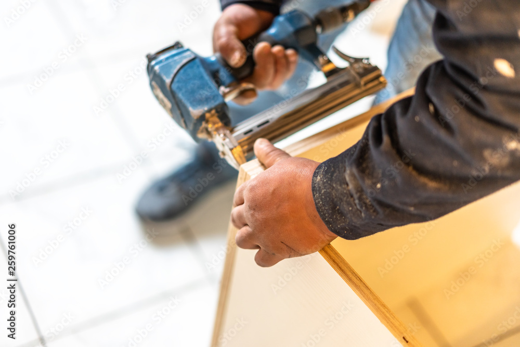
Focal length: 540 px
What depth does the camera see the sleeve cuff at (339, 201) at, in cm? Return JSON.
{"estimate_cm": 50.7}
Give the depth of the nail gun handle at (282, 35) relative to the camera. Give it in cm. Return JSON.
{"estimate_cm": 78.5}
